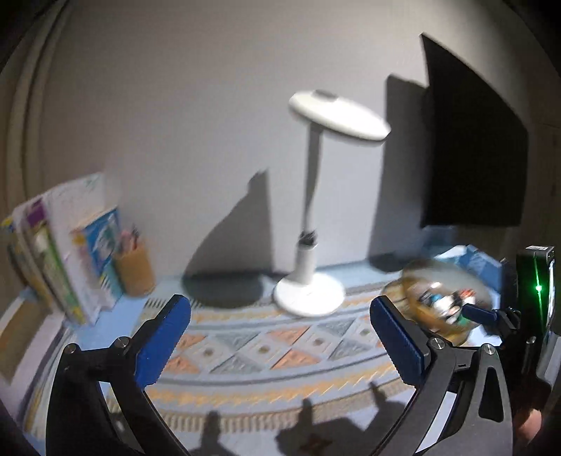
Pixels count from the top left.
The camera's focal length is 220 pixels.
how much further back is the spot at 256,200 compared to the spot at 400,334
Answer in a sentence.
Along the optical axis, the spot at 256,200 is offset behind the spot at 400,334 by 41cm.
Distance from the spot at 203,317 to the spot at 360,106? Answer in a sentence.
The vector from the spot at 360,106 to the spot at 203,317 has a length of 60cm.
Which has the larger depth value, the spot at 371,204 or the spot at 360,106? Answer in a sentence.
Of the two, the spot at 371,204 and the spot at 360,106, the farther is the spot at 371,204.
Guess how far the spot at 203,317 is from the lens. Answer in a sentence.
Looking through the camera, the spot at 203,317 is about 40cm away.
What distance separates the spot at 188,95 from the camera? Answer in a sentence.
From the lens, the spot at 188,95 is about 37cm away.
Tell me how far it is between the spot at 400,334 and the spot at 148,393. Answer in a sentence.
Measured in 3D, the distance from the spot at 400,334 to the spot at 148,393 is 35cm.
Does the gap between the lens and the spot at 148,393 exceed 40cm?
nope
